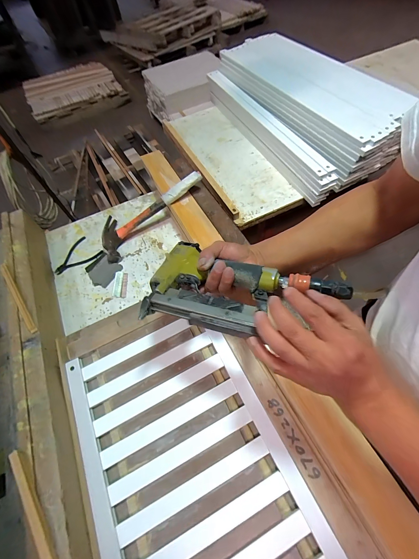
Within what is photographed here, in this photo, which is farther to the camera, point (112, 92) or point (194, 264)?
point (112, 92)

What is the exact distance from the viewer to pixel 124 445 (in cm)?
37.8

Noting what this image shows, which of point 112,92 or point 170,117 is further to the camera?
point 112,92

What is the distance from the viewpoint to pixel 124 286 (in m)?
0.552

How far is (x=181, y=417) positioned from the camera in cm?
38.9

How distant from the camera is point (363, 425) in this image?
0.767ft

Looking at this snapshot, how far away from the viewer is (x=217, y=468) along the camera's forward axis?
1.165ft

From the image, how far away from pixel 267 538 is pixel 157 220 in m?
0.633

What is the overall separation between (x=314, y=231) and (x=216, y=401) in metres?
0.307

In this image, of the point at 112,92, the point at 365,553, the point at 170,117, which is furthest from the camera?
the point at 112,92

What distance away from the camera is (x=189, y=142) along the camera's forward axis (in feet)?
2.705

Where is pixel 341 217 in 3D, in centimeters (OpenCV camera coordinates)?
(19.1, -8.9, 35.4)

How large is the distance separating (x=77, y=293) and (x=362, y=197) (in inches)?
22.66

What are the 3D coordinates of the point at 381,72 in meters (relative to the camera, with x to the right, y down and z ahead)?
(0.732, -0.881, 1.044)

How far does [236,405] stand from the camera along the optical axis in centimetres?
39.5

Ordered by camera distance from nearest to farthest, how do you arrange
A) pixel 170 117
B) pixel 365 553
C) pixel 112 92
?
pixel 365 553, pixel 170 117, pixel 112 92

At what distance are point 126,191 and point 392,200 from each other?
1.675 m

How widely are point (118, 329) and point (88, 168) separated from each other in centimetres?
176.4

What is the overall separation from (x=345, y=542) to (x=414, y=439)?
203 millimetres

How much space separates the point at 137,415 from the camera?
0.396 m

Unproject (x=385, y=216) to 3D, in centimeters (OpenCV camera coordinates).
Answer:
(24.0, -8.6, 33.4)

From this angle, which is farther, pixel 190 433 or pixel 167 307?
pixel 190 433

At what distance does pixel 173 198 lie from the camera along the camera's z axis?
22.76 inches
